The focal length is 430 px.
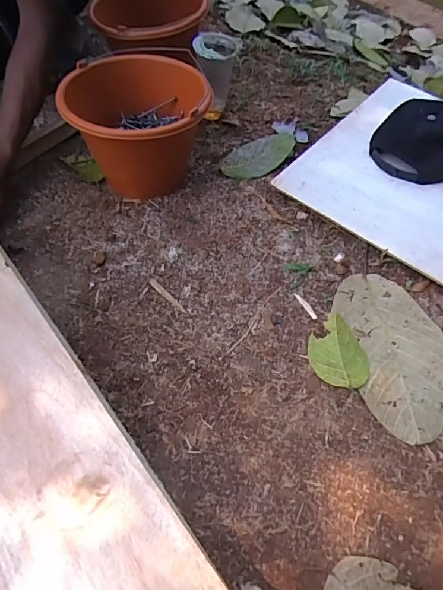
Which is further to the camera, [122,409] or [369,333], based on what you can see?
[369,333]

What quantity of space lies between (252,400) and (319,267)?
267 mm

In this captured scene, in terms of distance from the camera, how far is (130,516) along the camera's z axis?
0.419 meters

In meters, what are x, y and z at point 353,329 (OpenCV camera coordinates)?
(0.201, 0.053, 0.646)

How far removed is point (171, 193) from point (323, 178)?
11.04 inches

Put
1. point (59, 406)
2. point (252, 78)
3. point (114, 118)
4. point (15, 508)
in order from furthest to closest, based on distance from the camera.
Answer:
1. point (252, 78)
2. point (114, 118)
3. point (59, 406)
4. point (15, 508)

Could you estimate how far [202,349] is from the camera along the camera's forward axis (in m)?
0.616

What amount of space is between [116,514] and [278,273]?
1.406 feet

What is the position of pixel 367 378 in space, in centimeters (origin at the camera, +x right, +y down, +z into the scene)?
(20.1, 11.6, 58.5)

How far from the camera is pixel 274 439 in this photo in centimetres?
54.8

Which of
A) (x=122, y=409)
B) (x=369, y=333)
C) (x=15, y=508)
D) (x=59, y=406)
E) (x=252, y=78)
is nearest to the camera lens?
(x=15, y=508)

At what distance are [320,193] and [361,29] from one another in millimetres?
1699

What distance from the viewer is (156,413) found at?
555mm

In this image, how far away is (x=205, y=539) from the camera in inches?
19.01

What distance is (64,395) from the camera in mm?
478

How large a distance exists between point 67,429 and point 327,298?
1.400 ft

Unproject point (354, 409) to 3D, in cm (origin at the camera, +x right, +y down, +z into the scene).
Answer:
(17.9, 15.4, 56.9)

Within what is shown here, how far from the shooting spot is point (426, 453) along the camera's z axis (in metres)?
0.542

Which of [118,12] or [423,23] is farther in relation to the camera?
[423,23]

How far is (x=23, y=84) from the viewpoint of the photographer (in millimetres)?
717

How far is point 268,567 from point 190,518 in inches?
3.96

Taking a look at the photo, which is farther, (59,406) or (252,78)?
(252,78)

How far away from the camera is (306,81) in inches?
39.01
